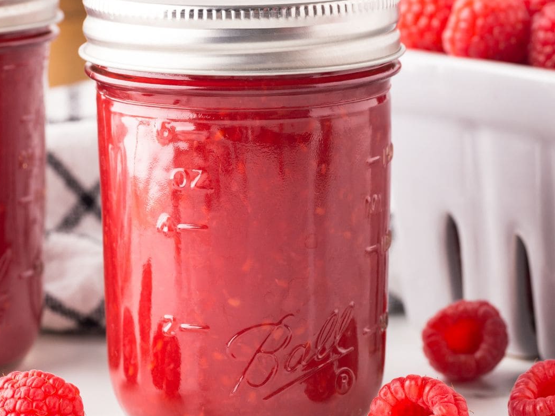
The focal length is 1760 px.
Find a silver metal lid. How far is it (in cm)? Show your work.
Position in the image: (240, 22)
Edge pixels: (85, 24), (396, 22)
Span in pixels = √((396 - 85)² + (24 - 22)²) = 311 px
Physical span ≈ 6.8 cm
Depth = focal length × physical span / span in pixels = 1760 × 6.8 / 311 = 38.5 cm
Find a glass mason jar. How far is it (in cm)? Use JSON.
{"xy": [243, 198], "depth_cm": 38.2}
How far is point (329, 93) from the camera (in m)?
0.384
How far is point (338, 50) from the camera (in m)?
0.381
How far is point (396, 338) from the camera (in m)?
0.478
